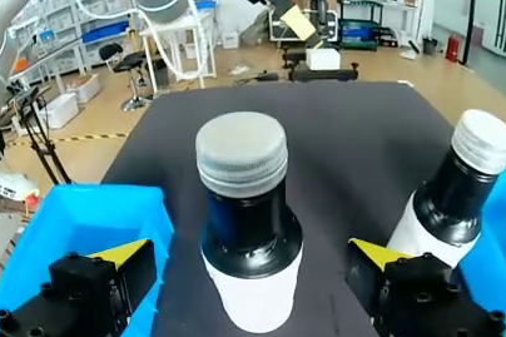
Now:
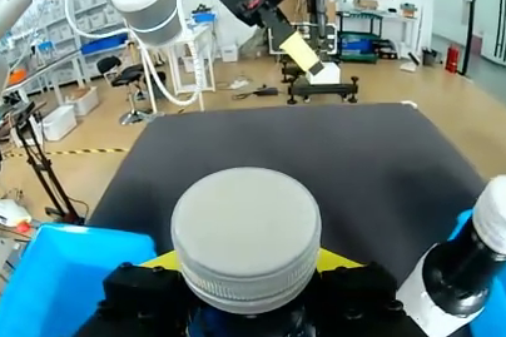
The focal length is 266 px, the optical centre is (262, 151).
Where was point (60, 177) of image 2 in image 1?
[63, 161]
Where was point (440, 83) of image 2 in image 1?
[440, 71]
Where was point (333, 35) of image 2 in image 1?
[334, 22]
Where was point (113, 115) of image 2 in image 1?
[115, 102]
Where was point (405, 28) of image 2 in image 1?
[405, 16]
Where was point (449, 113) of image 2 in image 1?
[448, 100]
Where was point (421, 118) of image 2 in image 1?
[417, 95]
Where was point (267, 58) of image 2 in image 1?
[268, 44]
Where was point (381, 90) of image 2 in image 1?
[380, 76]
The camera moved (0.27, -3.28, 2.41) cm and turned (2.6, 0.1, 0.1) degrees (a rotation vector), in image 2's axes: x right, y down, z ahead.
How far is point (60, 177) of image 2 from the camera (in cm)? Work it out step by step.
In image 1: (63, 161)
Lens distortion: too large to triangulate
Depth by eye ≈ 165.1 cm
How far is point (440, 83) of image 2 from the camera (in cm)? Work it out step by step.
In image 1: (440, 71)
Lens distortion: too large to triangulate
Depth by eye ≈ 282.5 cm
